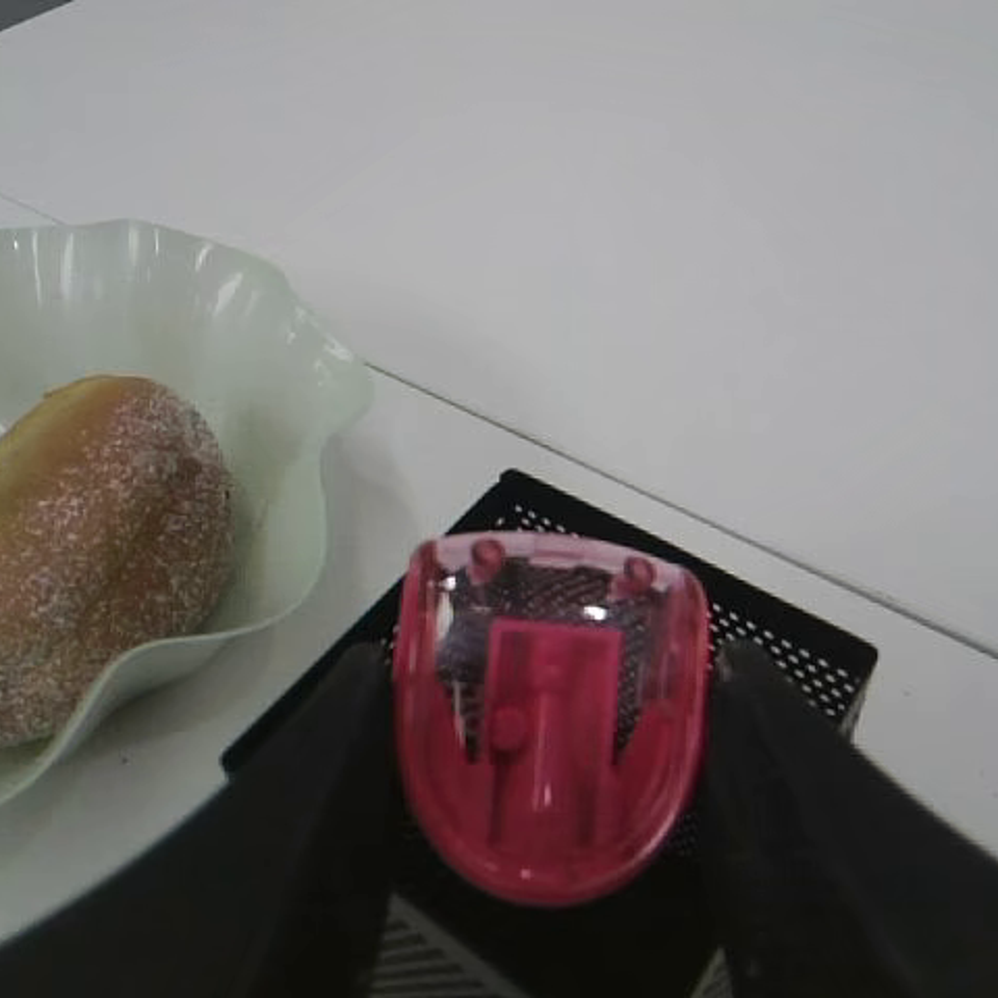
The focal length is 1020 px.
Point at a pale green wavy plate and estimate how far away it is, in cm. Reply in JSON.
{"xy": [281, 396], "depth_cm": 32.5}
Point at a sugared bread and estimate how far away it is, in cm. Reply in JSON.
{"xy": [53, 552], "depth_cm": 24.3}
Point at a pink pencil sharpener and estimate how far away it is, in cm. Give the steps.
Location: (552, 718)
Opposite edges: (536, 905), (559, 535)
Apparent size = sqrt((559 - 536)^2 + (905 - 535)^2) = 371 px
Physical size: about 3.9 cm
Depth = focal length * physical size / apparent size = 1020 * 3.9 / 371 = 10.7 cm
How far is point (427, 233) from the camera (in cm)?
45.0
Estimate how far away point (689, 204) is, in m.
0.458
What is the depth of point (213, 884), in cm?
7.2
